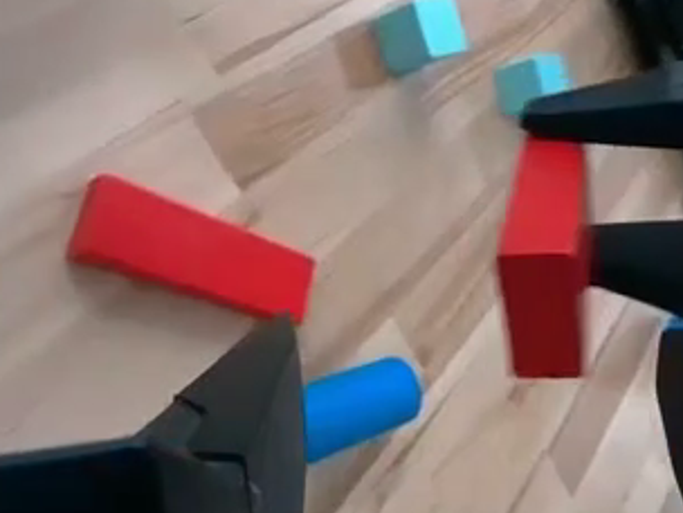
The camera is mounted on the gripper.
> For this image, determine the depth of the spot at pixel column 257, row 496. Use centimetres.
around 7.2 centimetres
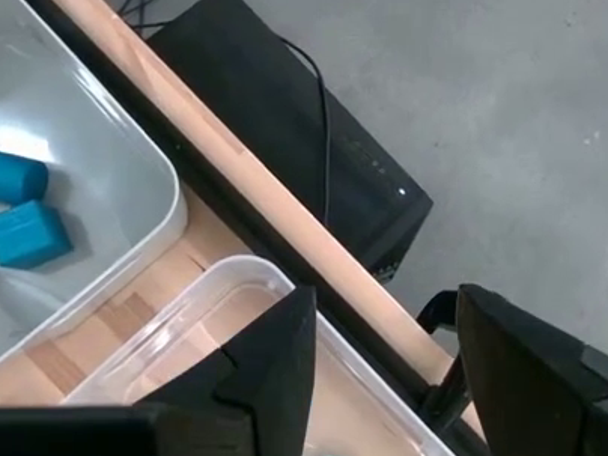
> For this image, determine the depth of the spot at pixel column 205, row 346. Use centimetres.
around 32.0 centimetres
